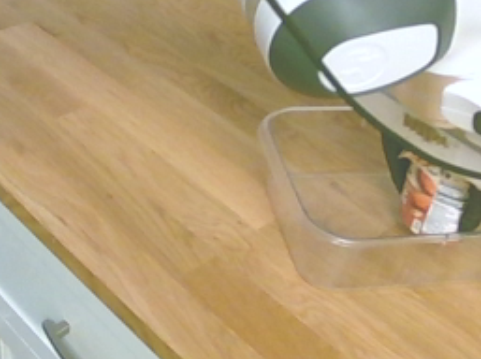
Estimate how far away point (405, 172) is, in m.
0.647
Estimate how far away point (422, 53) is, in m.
0.416
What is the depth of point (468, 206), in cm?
58.8
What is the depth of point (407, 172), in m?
0.650
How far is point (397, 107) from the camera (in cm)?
57.2
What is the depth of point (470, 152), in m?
0.531
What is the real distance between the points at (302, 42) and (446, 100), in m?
0.133
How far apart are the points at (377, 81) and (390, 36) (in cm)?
3.3
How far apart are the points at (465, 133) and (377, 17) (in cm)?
17.8
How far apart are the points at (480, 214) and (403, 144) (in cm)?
8.2
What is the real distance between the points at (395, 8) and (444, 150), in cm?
19.9
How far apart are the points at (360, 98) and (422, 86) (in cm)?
12.2
